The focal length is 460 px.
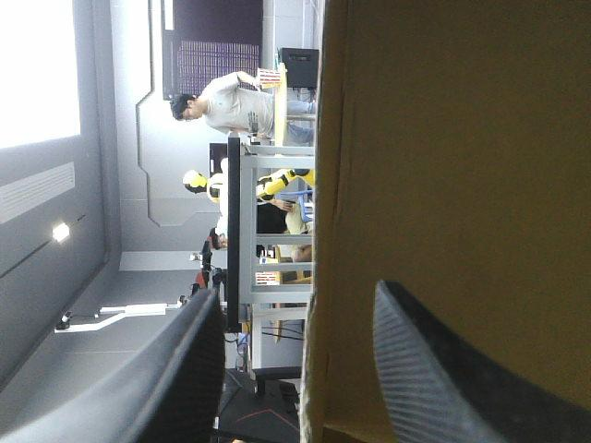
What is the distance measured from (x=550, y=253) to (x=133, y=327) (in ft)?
15.945

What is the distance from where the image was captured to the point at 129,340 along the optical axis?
4366mm

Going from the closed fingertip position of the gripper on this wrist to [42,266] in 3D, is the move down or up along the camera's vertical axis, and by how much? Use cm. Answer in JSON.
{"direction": "down", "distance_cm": 56.5}

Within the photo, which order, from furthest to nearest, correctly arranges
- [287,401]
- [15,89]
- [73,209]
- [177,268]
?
1. [177,268]
2. [73,209]
3. [15,89]
4. [287,401]

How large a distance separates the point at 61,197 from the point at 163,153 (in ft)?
4.119

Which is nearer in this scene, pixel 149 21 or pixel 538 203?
pixel 538 203

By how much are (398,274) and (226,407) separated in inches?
68.19

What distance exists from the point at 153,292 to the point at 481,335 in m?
5.368

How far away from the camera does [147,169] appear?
5.267 meters

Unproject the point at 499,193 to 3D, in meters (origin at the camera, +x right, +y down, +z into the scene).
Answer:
(0.083, -0.002, 0.184)

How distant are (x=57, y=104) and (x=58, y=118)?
4.82 inches

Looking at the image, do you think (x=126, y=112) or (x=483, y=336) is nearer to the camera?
(x=483, y=336)

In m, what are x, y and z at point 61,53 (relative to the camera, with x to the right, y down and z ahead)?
(-2.033, -1.289, 4.073)

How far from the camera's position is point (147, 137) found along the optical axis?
16.860ft

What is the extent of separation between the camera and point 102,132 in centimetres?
504.5

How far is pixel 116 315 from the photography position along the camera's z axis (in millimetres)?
2413

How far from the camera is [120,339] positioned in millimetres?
4374

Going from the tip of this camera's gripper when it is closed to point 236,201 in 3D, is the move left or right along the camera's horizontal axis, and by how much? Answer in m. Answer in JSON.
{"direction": "left", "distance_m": 0.200}

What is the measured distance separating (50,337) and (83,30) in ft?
9.503

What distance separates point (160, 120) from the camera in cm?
507.9

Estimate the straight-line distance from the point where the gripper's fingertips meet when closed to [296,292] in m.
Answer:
1.986

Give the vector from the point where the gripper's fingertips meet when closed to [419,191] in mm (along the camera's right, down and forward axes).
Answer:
(49, -34, 60)

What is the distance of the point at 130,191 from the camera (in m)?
5.339

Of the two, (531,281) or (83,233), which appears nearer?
(531,281)

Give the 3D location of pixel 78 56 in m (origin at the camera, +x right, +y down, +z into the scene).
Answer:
(-2.047, -1.370, 4.437)

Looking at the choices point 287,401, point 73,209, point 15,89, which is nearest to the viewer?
point 287,401

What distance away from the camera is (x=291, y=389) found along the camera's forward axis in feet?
6.232
